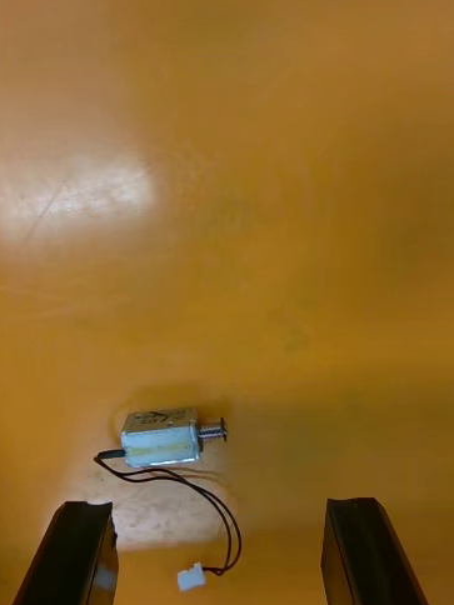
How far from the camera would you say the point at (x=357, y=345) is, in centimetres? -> 13.7 centimetres.
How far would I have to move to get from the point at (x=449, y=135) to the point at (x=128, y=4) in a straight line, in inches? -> About 3.4 inches, straight-line.
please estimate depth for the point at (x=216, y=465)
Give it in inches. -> Somewhere near 5.8 inches.
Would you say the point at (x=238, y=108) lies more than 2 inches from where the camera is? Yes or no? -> yes
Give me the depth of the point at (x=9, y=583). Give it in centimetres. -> The camera is 16.3 centimetres from the point at (x=9, y=583).
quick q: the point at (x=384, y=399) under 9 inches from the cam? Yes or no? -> yes
